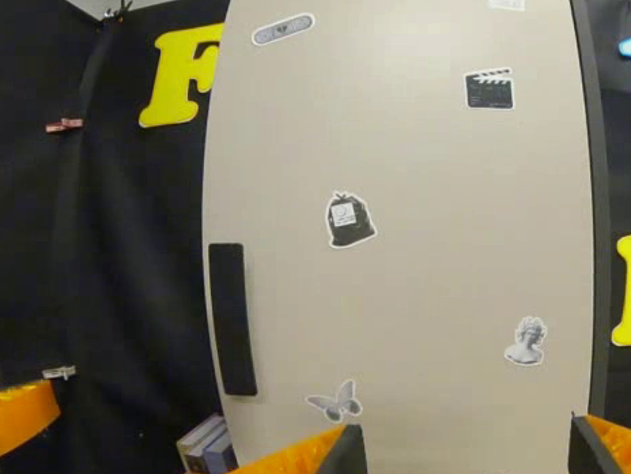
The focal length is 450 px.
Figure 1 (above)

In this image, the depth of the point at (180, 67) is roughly 91 centimetres.
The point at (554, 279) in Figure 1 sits 34 centimetres from the camera.
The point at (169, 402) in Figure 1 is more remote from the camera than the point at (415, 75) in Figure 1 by 59 centimetres.
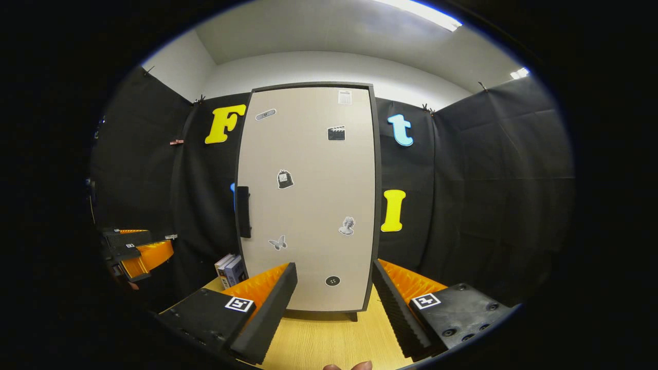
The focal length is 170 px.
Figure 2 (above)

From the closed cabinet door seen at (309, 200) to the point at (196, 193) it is 77 centimetres.
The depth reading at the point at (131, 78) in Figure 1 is 93 centimetres.
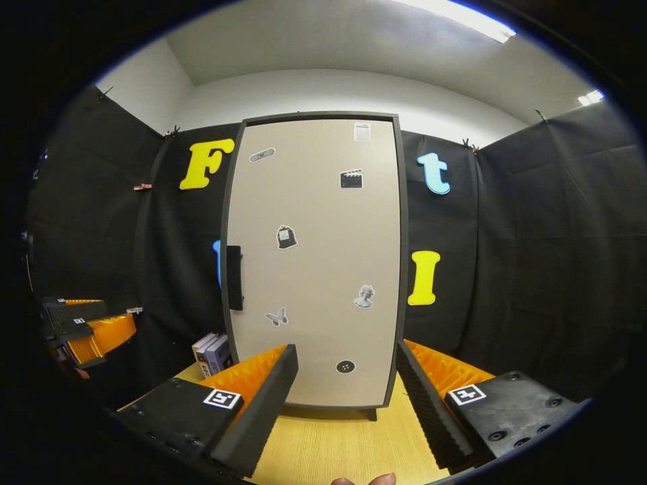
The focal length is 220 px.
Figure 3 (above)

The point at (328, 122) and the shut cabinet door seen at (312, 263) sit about 35 centimetres from each other.
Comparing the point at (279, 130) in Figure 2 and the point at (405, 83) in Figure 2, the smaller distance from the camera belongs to the point at (279, 130) in Figure 2.
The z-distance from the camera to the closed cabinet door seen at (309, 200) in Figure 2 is 39 centimetres.
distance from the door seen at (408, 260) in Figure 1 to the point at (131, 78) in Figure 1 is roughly 92 centimetres
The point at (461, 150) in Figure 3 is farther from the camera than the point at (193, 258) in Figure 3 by 26 centimetres.
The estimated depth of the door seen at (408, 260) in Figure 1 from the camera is 36 centimetres.
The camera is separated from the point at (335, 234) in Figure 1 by 37 centimetres.
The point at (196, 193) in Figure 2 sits 70 centimetres from the camera.
